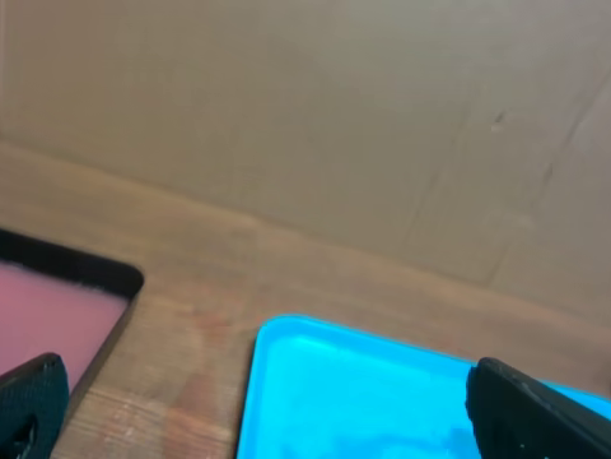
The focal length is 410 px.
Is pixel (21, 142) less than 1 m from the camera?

Yes.

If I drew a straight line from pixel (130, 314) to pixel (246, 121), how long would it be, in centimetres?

Around 33.8 cm.

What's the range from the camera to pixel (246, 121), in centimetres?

Around 58.6 cm.

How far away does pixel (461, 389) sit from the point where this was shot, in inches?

Around 16.5 in.

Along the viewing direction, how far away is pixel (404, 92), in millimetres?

Around 564 mm.

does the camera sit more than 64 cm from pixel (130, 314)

No.

